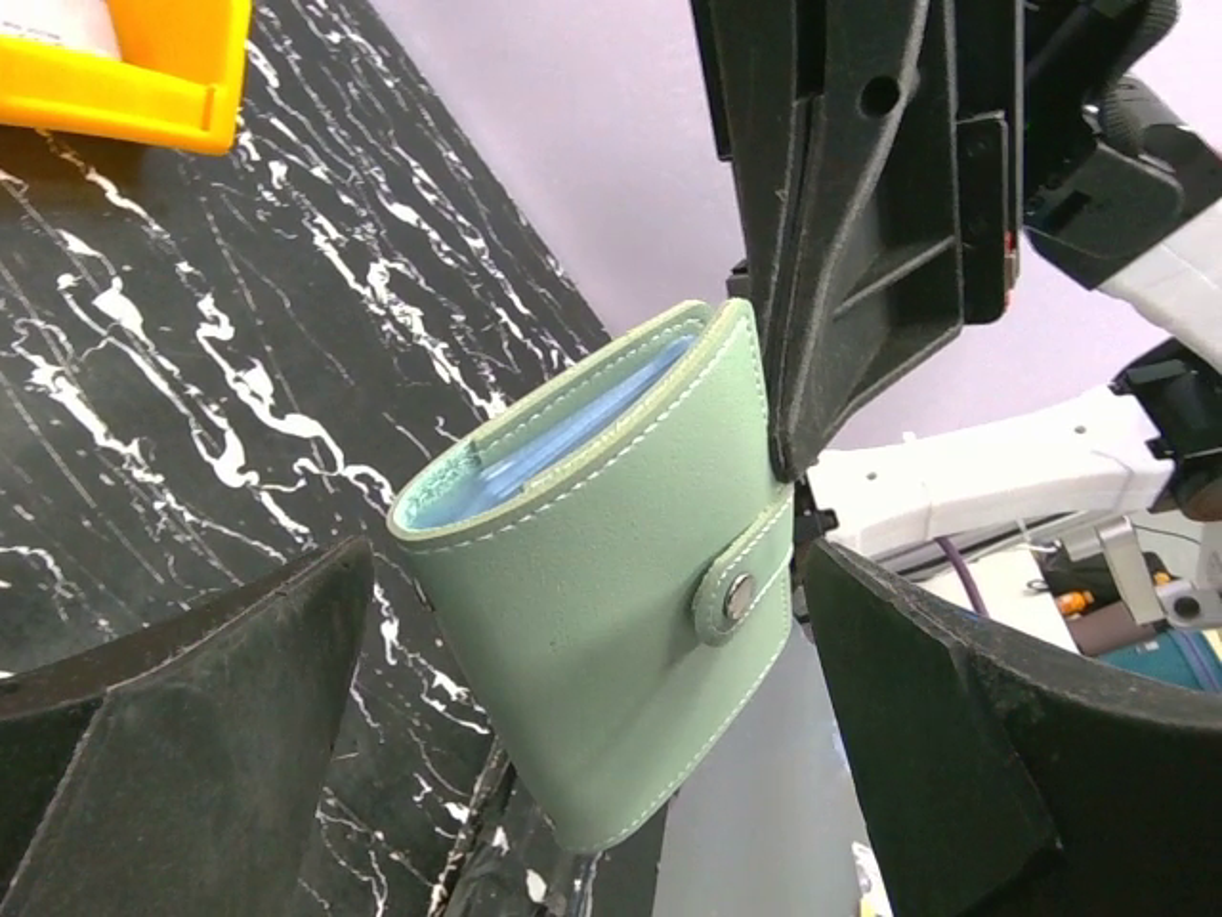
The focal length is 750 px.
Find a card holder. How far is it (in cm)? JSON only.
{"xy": [600, 543], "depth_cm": 12.2}
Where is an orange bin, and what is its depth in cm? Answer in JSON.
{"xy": [172, 94], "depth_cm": 31.5}
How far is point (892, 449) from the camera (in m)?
0.462
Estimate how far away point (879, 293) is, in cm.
18.2
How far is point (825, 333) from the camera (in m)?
0.158
